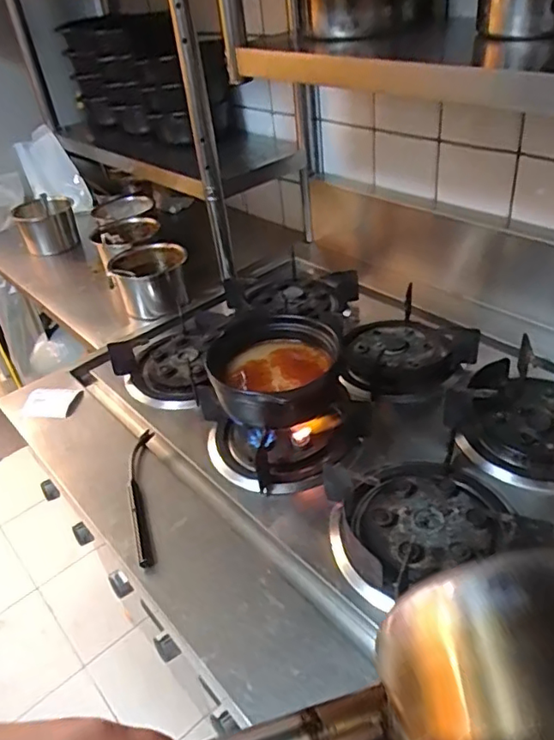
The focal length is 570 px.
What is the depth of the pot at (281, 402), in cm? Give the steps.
Endpoints: (206, 371), (338, 371)
Actual size ≈ 17.8 cm
Apparent size = 338 - 206 = 132 px
Depth = focal length × actual size / apparent size = 570 × 17.8 / 132 = 76.9 cm
